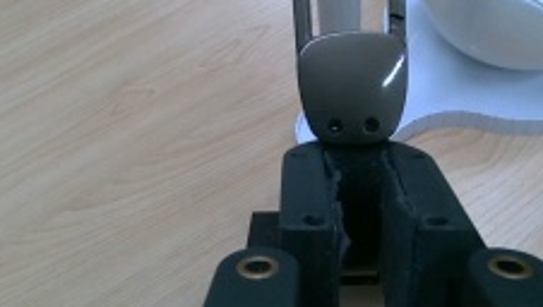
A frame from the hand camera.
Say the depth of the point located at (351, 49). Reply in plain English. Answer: Maybe 0.114 meters.
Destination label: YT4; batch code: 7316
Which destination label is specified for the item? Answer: YT4
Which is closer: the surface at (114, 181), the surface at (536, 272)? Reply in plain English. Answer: That's the surface at (536, 272).
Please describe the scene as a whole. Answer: A black gripper with a shiny grey, rounded part extends over a light surface with a wood-grain pattern. Beyond it, towards the upper right, are a flat white piece with a wavy edge and a smooth, rounded white object, both only partly in view.
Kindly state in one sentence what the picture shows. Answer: The picture shows a dark mechanical gripper above a pale wood-grain surface, with partly visible white objects near the top right.
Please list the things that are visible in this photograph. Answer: Black gripper, white curved objects, wood-grain surface
